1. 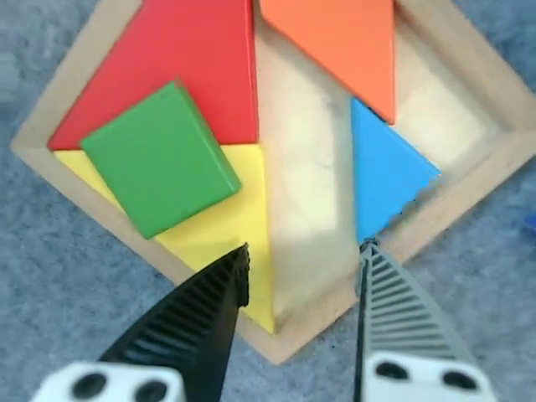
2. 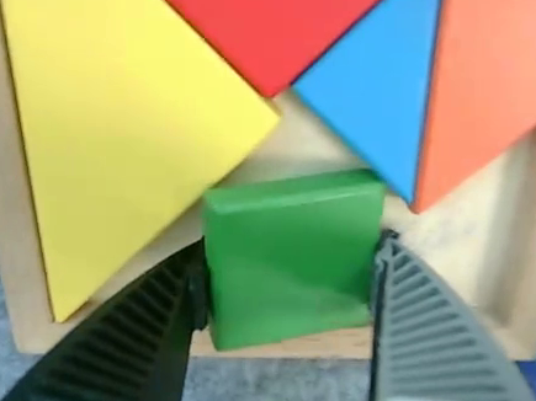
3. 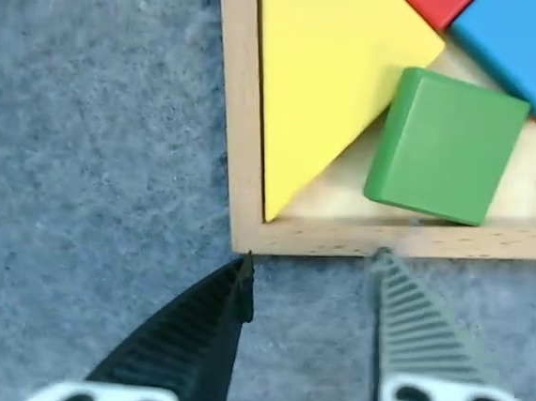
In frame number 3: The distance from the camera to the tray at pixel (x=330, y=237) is 12.3 cm.
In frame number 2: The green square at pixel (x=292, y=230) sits 10.7 cm from the camera.
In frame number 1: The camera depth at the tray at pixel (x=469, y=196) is 11.3 cm.
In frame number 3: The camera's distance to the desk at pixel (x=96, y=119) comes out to 13.3 cm.
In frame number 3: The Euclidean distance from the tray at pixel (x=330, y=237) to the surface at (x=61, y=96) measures 9.3 cm.
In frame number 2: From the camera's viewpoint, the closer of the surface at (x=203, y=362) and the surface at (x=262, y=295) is the surface at (x=262, y=295).
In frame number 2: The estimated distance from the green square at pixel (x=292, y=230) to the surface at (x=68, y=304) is 5.1 cm.
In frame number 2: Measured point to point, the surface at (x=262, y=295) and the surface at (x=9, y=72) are 6.3 cm apart.
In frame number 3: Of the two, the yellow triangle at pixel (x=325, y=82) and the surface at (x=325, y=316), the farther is the surface at (x=325, y=316).
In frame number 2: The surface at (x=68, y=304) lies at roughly 11.8 cm from the camera.
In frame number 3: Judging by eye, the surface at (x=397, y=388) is 7.4 cm from the camera.
